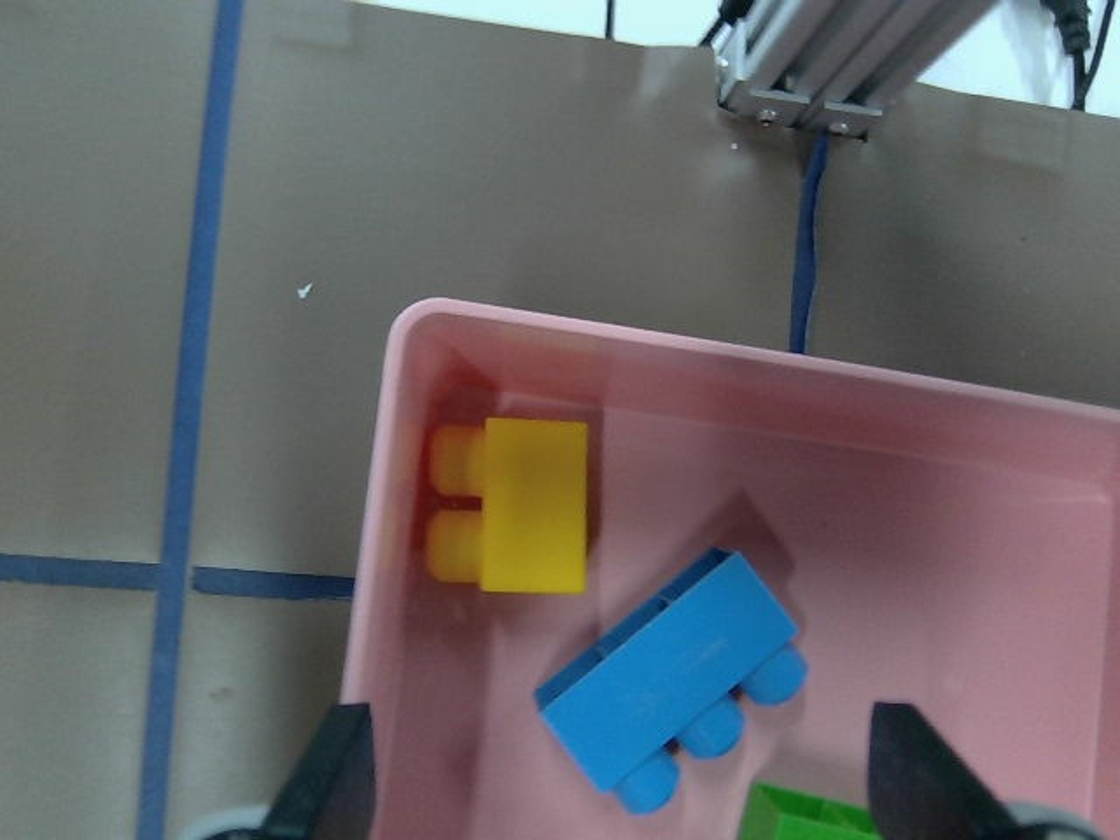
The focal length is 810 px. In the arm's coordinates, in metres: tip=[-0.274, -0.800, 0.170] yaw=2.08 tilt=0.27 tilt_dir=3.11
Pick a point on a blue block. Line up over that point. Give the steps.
Blue block: pixel (658, 678)
Where the gripper would land: (540, 615)
Offset right in the image ≈ 0.039 m
Offset up in the image ≈ -0.018 m
Image right, in the arm's axes = (cos(yaw), sin(yaw)) = (cos(2.08), sin(2.08)) = (-0.487, 0.873)
Image up, in the arm's axes = (-sin(yaw), cos(yaw)) = (-0.873, -0.487)
Move = offset right × image right + offset up × image up = 0.039 × (-0.487, 0.873) + (-0.018) × (-0.873, -0.487) = (-0.003, 0.043) m
Goal = tip + move = (-0.274, -0.800) + (-0.003, 0.043) = (-0.277, -0.757) m
Distance to move = √((-0.003)² + 0.043²) = 0.043 m
Lined up already (within 0.02 m)? 0.043 ≥ 0.02, so no
